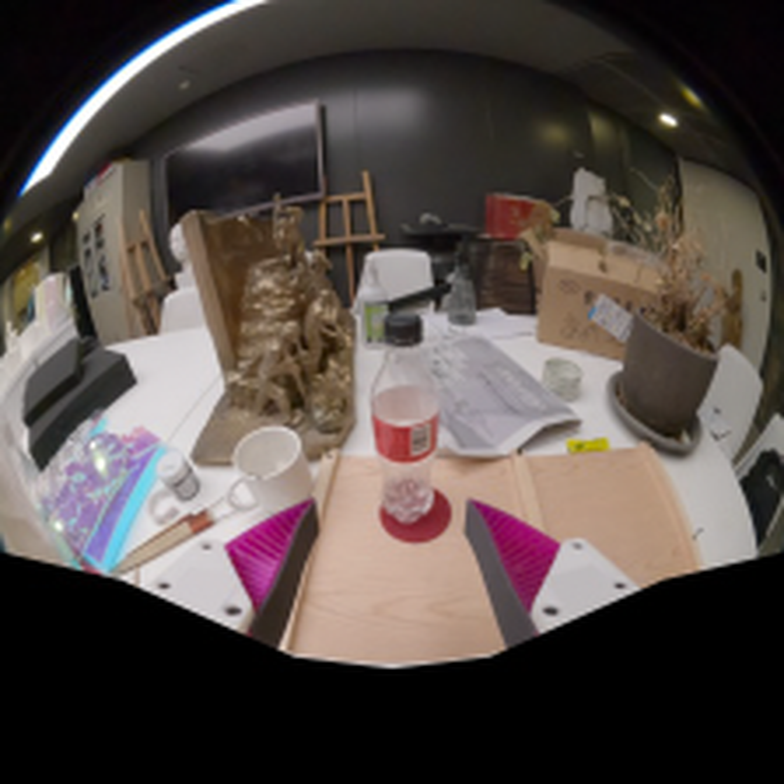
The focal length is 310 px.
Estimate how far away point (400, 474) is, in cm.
28.7
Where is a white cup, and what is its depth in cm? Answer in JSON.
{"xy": [271, 460], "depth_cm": 39.1}
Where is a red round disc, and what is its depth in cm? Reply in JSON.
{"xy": [435, 523], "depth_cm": 34.3}
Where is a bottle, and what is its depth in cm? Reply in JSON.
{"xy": [404, 404], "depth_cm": 24.7}
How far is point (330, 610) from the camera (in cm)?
25.2
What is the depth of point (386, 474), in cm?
29.7
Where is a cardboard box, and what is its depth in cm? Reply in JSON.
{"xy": [575, 274], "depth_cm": 61.0}
